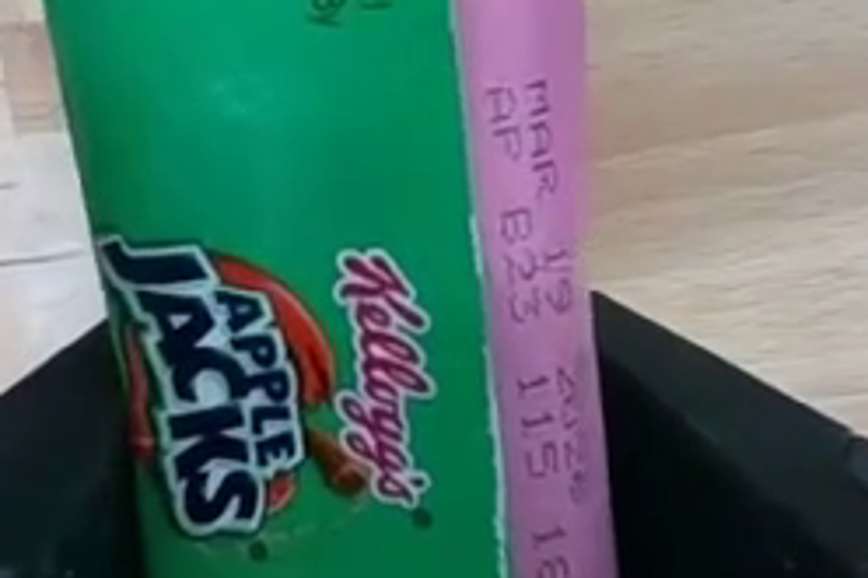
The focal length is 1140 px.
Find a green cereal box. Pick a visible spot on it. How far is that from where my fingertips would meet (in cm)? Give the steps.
Where the fingertips would meet: at (385, 346), depth ≈ 11.0 cm
Green cereal box: at (309, 208), depth ≈ 7.1 cm
Ahead = object depth - fingertip depth = 7.1 - 11.0 = -3.9 cm
Right of the fingertips ≈ -0.8 cm
Down from the fingertips ≈ -1.5 cm
Total distance = sqrt(ahead^2 + right^2 + down^2) = sqrt((-3.9)^2 + (-0.8)^2 + (-1.5)^2) = 4.3 cm
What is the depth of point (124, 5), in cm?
7.1
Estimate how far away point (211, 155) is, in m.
0.072
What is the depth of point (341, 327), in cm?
7.2
